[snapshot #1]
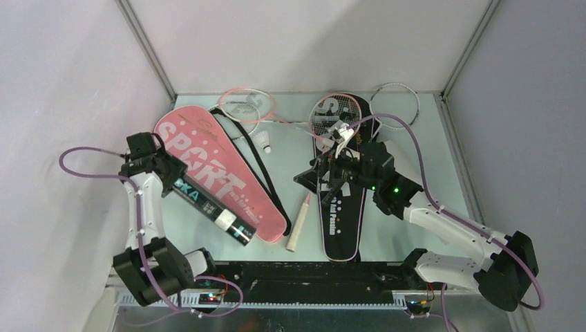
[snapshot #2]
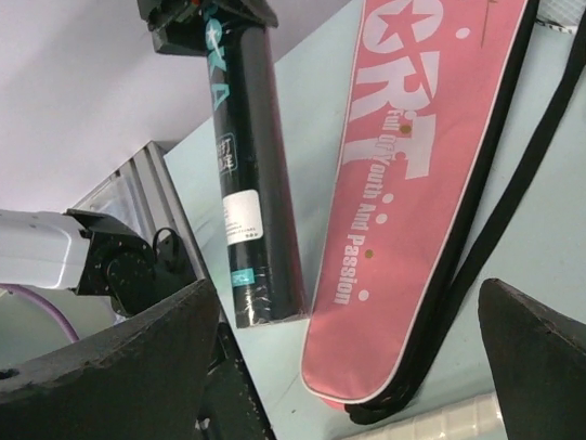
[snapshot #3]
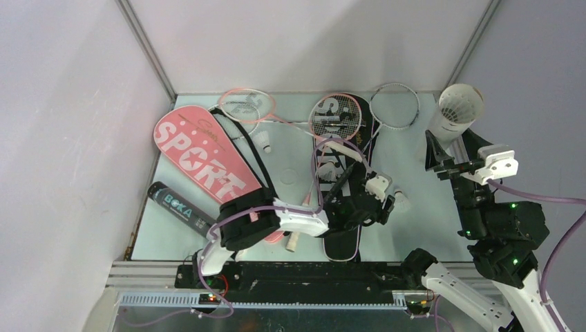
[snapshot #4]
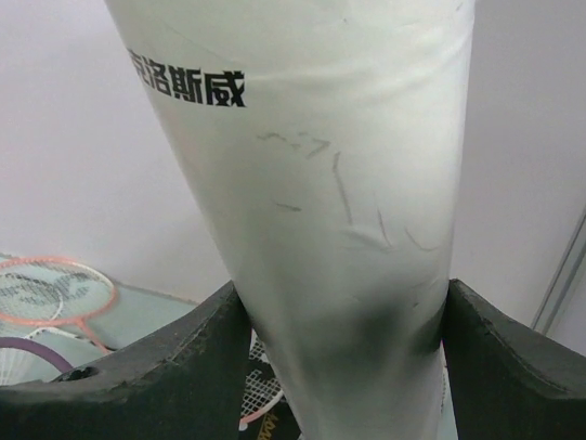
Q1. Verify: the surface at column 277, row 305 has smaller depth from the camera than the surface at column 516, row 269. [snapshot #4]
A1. yes

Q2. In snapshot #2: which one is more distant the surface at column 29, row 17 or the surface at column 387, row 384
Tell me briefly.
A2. the surface at column 29, row 17

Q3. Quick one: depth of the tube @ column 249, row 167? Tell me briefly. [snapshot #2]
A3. Depth: 418 millimetres.

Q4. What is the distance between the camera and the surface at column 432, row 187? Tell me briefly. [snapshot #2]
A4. I'd say 435 millimetres.

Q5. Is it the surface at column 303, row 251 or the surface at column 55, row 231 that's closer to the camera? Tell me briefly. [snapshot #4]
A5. It looks like the surface at column 303, row 251 is nearer.

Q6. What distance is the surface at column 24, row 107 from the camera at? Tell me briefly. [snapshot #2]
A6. It's roughly 674 millimetres from the lens.

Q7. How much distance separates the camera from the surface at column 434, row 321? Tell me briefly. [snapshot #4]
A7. It's 118 millimetres away.

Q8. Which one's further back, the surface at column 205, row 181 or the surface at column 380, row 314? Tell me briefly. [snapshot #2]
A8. The surface at column 205, row 181 is the more distant one.

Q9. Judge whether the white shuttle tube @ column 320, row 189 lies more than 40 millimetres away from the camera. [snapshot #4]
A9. yes

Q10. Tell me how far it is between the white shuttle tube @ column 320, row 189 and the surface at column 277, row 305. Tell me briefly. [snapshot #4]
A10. Straight line: 36 millimetres.

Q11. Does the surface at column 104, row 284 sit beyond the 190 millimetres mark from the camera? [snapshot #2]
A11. yes

